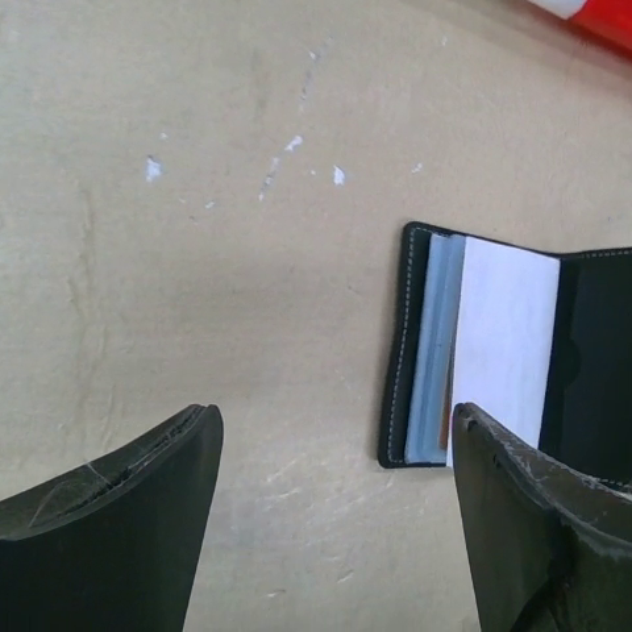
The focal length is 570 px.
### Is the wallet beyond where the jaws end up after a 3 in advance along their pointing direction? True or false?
False

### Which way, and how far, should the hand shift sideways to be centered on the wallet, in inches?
right 4.6

